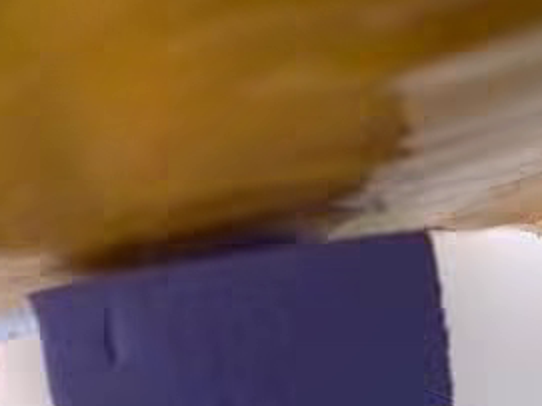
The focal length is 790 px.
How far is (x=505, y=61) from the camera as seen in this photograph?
0.054 metres

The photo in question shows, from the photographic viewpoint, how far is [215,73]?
0.048m

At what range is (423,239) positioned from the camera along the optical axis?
0.058 metres

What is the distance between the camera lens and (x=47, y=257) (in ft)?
0.216

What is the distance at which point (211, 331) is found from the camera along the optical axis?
0.179ft

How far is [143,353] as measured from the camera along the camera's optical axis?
0.054 m

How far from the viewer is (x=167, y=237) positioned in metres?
0.066

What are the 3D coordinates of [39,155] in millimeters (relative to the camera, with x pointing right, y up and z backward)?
(-15, 3, -51)

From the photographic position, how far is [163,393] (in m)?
0.054

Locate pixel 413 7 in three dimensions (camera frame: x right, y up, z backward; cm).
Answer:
(0.8, 1.1, -4.7)

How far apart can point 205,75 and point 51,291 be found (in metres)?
0.020

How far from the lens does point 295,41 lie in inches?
1.85

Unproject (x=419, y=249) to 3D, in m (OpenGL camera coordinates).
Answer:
(0.010, -0.003, -0.058)
